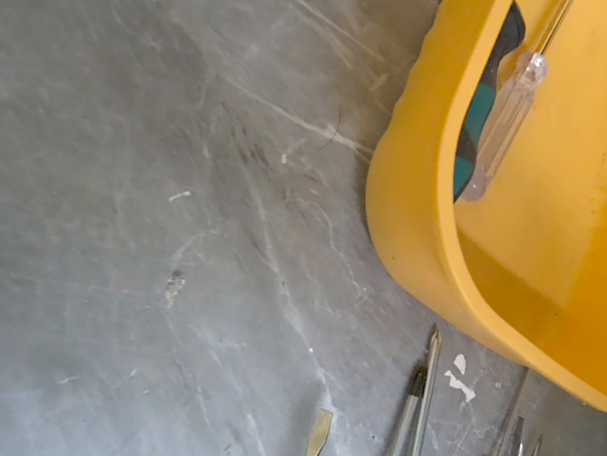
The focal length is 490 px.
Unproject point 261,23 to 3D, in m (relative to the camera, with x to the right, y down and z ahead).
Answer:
(-0.013, -0.066, 0.189)

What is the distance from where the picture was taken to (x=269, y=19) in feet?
0.625

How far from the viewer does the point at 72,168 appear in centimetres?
16.3

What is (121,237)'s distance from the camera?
0.549ft

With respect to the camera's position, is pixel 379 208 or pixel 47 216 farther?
pixel 379 208

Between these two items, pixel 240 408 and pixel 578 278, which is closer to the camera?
pixel 240 408

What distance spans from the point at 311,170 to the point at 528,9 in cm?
14.5

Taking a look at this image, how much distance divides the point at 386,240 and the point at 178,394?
8.9 centimetres

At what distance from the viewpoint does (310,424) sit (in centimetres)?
19.1

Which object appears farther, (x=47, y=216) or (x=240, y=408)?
(x=240, y=408)

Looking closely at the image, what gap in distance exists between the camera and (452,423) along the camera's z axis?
0.731 ft

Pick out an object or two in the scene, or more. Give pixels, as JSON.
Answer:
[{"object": "clear-handled screwdriver", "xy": [509, 122]}]

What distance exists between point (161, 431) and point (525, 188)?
198 millimetres

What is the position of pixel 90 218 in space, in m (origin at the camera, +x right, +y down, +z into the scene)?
(-0.063, -0.001, 0.164)

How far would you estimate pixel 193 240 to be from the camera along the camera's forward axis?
17.6 cm

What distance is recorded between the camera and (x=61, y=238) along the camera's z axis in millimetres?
161

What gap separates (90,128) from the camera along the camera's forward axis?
0.165 m

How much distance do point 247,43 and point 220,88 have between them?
1.9 centimetres
